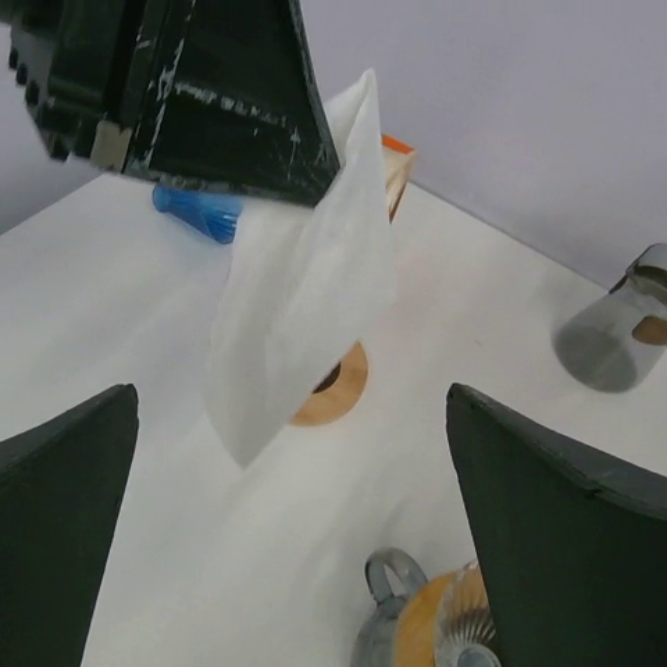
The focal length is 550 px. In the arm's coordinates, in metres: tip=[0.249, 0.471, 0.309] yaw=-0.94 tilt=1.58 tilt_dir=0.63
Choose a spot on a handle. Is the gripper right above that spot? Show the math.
Handle: at (393, 559)
Going straight down, the gripper lands at: (251, 627)
Error right in the image ≈ 0.103 m
Error up in the image ≈ 0.046 m
Image right, in the arm's axes = (cos(yaw), sin(yaw)) = (cos(-0.94), sin(-0.94)) = (0.590, -0.808)
Image up, in the arm's axes = (-sin(yaw), cos(yaw)) = (0.808, 0.590)
Move = error right × image right + error up × image up = 0.103 × (0.590, -0.808) + 0.046 × (0.808, 0.590) = (0.098, -0.056) m
New position = tip + move = (0.249, 0.471) + (0.098, -0.056) = (0.347, 0.415) m
Length of the move = √(0.098² + (-0.056)²) = 0.113 m
Lined up (within 0.02 m)? 0.113 ≥ 0.02, so no
